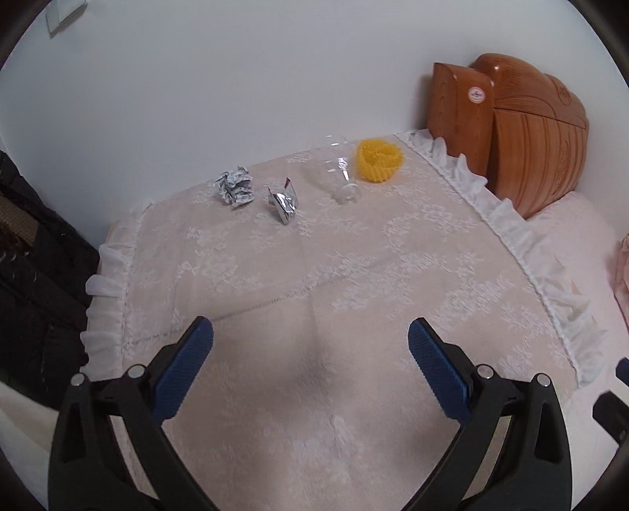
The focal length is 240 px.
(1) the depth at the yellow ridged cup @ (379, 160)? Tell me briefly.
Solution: That's 0.353 m.
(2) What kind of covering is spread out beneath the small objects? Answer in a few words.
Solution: A pale pinkish floral cloth with white ruffled edges
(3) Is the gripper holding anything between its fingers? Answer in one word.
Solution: No
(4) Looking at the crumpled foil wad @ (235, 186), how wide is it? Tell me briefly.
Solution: My estimate is 0.054 m.
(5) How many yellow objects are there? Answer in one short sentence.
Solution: There is one yellow object.
